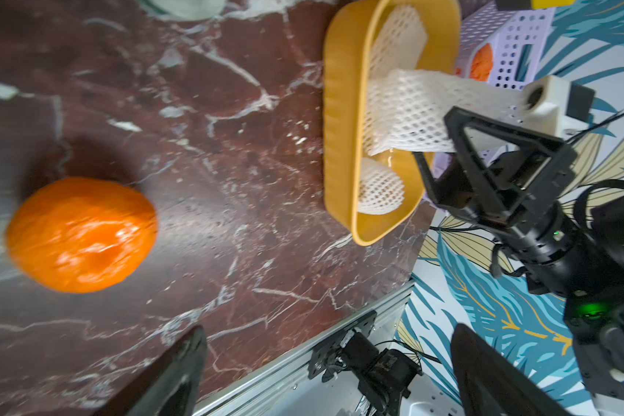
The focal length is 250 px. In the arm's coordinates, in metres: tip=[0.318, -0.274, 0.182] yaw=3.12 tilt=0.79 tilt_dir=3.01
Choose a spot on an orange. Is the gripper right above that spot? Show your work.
Orange: pixel (82, 229)
Spot straight below the gripper: (181, 183)
Gap right in the picture ≈ -0.057 m
Gap up in the picture ≈ 0.012 m (as if seen from straight overhead; perspective puts the point's pixel below the landing spot)
Picture right, in the arm's axes = (cos(yaw), sin(yaw)) = (cos(3.12), sin(3.12)) = (-1.000, 0.022)
Picture up, in the arm's axes = (-sin(yaw), cos(yaw)) = (-0.022, -1.000)
Move = gap right × picture right + gap up × picture up = -0.057 × (-1.000, 0.022) + 0.012 × (-0.022, -1.000) = (0.057, -0.013) m
Goal = tip + move = (0.318, -0.274) + (0.057, -0.013) = (0.375, -0.287) m
Distance to move = √(0.057² + (-0.013)²) = 0.058 m
Lined up (within 0.02 m)? 0.058 ≥ 0.02, so no
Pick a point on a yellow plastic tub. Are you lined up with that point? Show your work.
Yellow plastic tub: pixel (359, 19)
Spot straight below the gripper: (181, 183)
Gap right in the picture ≈ 0.146 m
Gap up in the picture ≈ 0.101 m
Picture right, in the arm's axes = (cos(yaw), sin(yaw)) = (cos(3.12), sin(3.12)) = (-1.000, 0.022)
Picture up, in the arm's axes = (-sin(yaw), cos(yaw)) = (-0.022, -1.000)
Move = gap right × picture right + gap up × picture up = 0.146 × (-1.000, 0.022) + 0.101 × (-0.022, -1.000) = (-0.148, -0.098) m
Goal = tip + move = (0.318, -0.274) + (-0.148, -0.098) = (0.170, -0.372) m
Distance to move = √((-0.148)² + (-0.098)²) = 0.178 m
Lined up (within 0.02 m)? 0.178 ≥ 0.02, so no
